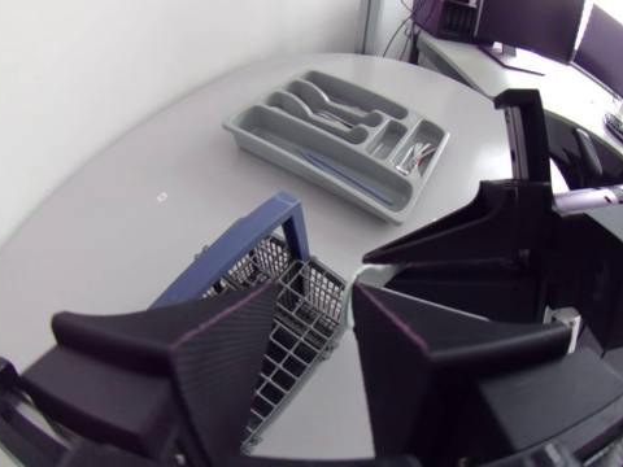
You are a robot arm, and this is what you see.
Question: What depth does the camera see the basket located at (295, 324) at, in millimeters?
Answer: ~241 millimetres

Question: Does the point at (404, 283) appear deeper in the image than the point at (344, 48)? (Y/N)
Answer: N

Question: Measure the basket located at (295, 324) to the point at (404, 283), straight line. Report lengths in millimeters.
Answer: ~131 millimetres

